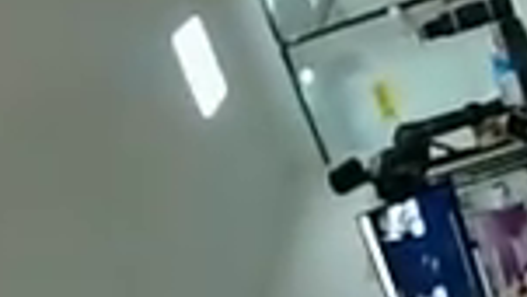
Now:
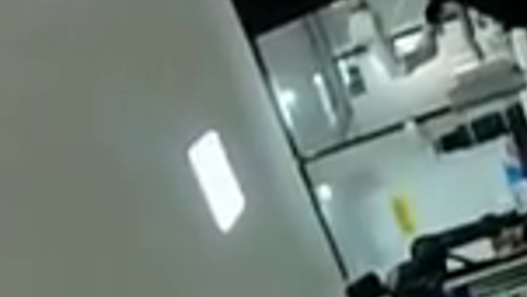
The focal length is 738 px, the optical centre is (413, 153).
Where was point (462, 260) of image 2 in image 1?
[445, 148]
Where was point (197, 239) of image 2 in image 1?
[178, 127]
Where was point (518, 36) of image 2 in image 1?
out of view
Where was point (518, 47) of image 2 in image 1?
out of view
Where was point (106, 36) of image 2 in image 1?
out of view
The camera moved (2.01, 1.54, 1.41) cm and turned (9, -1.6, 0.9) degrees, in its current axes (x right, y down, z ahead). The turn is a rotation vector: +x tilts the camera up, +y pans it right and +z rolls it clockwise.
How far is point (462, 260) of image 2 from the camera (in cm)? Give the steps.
In image 1: (445, 148)
Lens distortion: small
With the camera's turn undone = (445, 148) rotated by (-9, 1.6, -0.9) degrees = (467, 264)
Parallax in x = 467 - 462 = 5 px, too small to triangulate
Depth: about 355.7 cm
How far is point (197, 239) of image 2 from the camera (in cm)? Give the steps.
In image 1: (178, 127)
Lens distortion: too large to triangulate
Depth: about 424.1 cm
